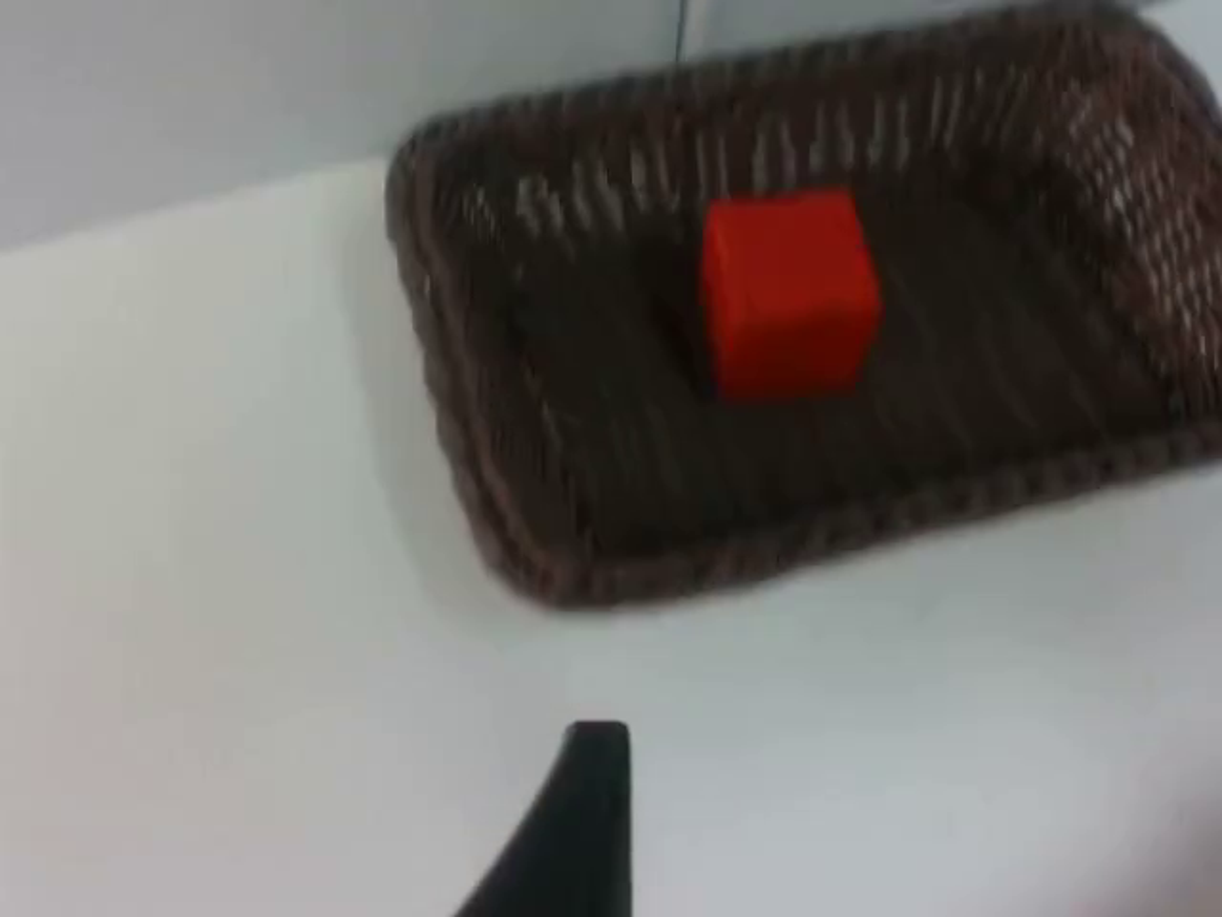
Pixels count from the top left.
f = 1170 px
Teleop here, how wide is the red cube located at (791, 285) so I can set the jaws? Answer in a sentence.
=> For the red cube located at (791, 285), the width is 5.7 cm.
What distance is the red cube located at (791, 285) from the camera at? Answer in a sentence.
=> From the look of it, the red cube located at (791, 285) is 37.9 cm from the camera.
